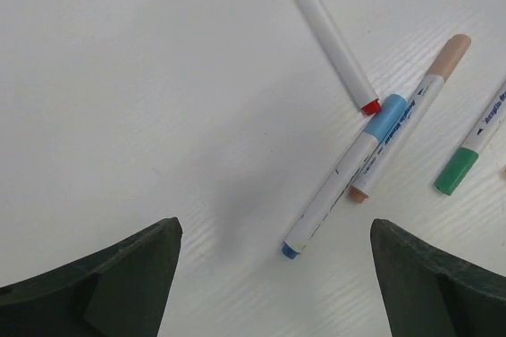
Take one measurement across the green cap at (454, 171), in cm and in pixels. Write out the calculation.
True span ≈ 3.1 cm
Edge pixels: (440, 191), (470, 150)
Span in the image = √((470 − 440)² + (191 − 150)²) = 51 px
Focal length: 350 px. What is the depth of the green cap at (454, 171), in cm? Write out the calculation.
Distance = focal length × true span / span in the image = 350 × 3.1 / 51 = 21.3 cm
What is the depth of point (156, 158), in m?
0.220
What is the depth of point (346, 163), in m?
0.221
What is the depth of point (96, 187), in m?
0.220
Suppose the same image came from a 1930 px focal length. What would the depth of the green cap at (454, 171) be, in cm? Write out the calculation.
Distance = focal length × true span / span in the image = 1930 × 3.1 / 51 = 117.3 cm
